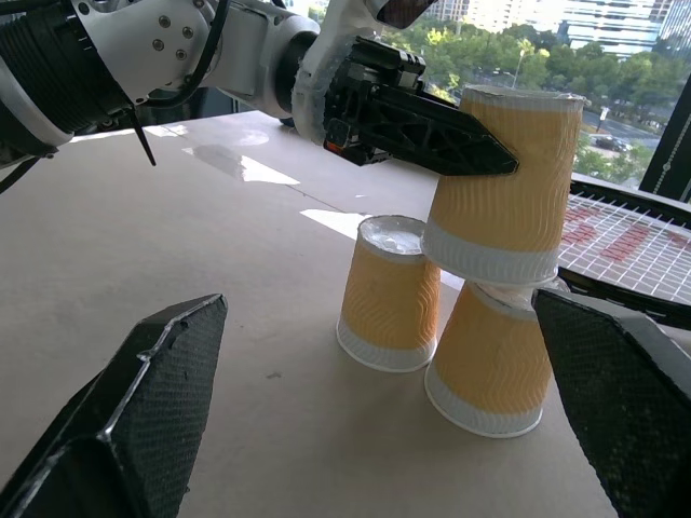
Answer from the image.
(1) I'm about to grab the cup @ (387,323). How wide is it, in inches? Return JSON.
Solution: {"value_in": 2.3}
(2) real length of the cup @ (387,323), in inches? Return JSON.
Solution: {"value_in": 4.0}
